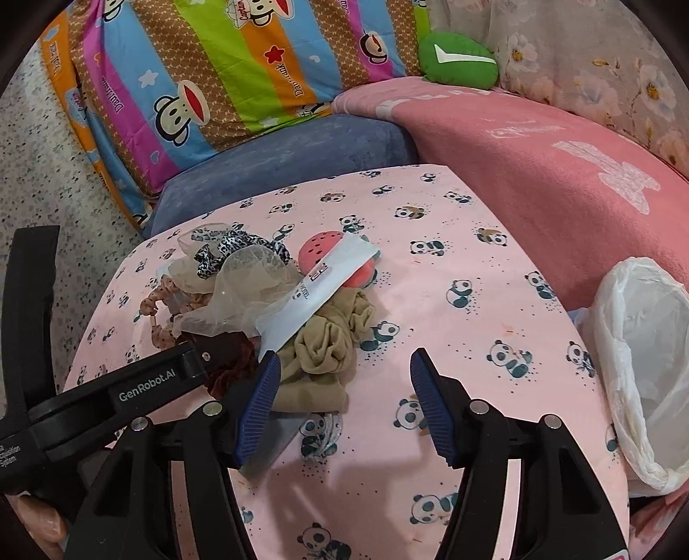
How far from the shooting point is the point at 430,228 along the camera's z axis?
28.2 centimetres

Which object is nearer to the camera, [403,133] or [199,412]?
[199,412]

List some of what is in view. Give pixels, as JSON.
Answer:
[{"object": "white-lined bin", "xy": [646, 366]}]

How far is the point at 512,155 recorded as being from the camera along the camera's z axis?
0.343 m

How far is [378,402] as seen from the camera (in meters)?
0.170

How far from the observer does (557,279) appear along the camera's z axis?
34.5 centimetres

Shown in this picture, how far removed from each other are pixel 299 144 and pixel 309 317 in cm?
65.0

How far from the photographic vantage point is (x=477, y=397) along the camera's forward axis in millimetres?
156

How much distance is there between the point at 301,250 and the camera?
250 mm

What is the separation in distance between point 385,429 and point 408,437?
0.017 meters

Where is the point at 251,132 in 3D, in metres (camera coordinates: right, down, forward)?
(-0.335, -0.558, 0.782)

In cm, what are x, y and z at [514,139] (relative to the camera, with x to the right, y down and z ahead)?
(29.4, -26.3, 34.3)

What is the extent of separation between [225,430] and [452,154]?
60.0cm

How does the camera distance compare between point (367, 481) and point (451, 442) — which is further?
point (367, 481)

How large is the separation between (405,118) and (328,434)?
27.50 inches

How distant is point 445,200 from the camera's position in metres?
0.316

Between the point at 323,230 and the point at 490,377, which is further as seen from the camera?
the point at 323,230

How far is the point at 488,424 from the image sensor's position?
67 mm
